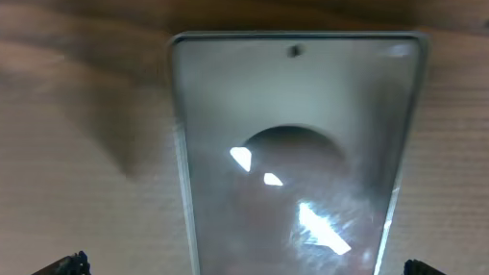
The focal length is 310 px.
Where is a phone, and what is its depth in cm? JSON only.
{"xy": [294, 100], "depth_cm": 9.9}
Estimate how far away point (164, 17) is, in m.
0.098
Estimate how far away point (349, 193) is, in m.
0.116
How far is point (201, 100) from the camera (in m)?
0.101
